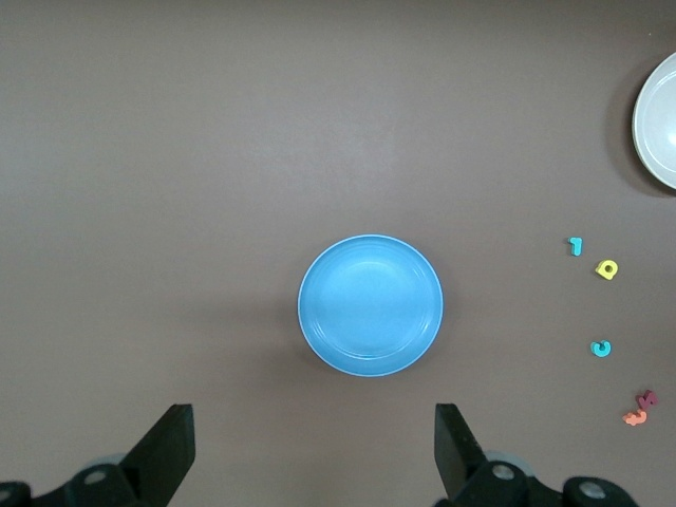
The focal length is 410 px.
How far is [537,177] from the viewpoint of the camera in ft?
1.862

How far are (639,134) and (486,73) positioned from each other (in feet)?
0.723

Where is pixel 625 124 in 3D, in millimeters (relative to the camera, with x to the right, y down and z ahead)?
(394, -185, 561)

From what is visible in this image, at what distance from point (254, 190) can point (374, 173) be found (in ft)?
0.550

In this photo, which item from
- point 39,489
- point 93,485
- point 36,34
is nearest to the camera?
point 93,485

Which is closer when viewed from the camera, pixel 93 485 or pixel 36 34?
pixel 93 485

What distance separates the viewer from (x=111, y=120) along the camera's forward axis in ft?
1.816

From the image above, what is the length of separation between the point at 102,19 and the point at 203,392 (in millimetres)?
529

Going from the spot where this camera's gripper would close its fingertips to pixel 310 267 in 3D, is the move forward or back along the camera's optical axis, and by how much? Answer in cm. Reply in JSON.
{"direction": "forward", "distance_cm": 41.2}

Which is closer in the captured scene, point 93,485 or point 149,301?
point 93,485

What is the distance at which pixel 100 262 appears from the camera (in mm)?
573

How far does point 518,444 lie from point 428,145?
0.459m

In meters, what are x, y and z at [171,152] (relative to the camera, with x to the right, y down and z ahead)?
(-0.233, -0.145, 0.559)

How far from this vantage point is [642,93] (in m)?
0.537

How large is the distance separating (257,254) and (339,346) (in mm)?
174

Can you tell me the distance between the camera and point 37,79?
0.547m

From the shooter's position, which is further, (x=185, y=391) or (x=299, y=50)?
(x=185, y=391)

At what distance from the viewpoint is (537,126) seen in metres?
0.560

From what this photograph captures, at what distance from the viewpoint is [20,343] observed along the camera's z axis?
58.4 cm

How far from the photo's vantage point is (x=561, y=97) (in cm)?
55.7

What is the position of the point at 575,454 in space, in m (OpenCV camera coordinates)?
(0.351, 0.296, 0.610)

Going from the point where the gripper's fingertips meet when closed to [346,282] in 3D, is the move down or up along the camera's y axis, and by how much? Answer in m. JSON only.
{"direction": "up", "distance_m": 0.028}

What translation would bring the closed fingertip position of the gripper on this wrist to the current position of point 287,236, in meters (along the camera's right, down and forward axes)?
(-0.064, -0.093, 0.408)

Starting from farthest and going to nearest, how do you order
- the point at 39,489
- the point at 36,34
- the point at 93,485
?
the point at 39,489 → the point at 36,34 → the point at 93,485

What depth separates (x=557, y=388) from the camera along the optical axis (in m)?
0.599

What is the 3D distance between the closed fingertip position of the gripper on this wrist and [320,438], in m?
0.484

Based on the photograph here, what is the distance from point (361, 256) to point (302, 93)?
23.5 centimetres
